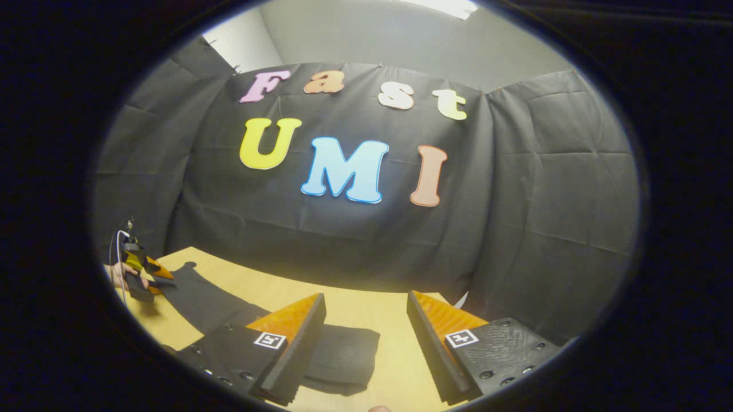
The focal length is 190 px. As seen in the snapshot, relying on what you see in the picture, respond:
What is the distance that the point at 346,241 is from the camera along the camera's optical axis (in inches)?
28.84

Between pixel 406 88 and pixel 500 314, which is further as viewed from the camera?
pixel 406 88

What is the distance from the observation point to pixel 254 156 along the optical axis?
2.296ft

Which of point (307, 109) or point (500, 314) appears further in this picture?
point (307, 109)

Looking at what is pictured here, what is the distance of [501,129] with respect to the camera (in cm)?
72.1

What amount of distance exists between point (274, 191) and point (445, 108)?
983 millimetres

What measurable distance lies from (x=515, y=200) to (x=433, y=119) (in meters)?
0.587

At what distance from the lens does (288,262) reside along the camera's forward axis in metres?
0.717

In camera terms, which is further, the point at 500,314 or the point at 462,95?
the point at 462,95

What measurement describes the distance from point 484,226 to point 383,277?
55.5 centimetres

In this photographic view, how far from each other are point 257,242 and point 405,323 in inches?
27.26

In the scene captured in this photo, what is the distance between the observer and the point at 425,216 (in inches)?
30.97

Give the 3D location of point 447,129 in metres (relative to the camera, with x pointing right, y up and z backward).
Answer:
(0.406, 0.469, -0.785)

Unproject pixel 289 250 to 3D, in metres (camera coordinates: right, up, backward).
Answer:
(-0.333, -0.191, -0.717)

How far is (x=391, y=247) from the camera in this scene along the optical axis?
764 mm

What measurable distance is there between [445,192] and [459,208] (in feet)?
0.358

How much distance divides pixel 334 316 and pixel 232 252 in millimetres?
641

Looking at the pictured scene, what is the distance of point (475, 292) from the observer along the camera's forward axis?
0.682 metres

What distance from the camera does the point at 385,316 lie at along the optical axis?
18.07 inches

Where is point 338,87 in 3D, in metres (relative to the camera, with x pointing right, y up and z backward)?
(-0.148, 0.724, -0.736)

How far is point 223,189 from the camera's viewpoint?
0.696m
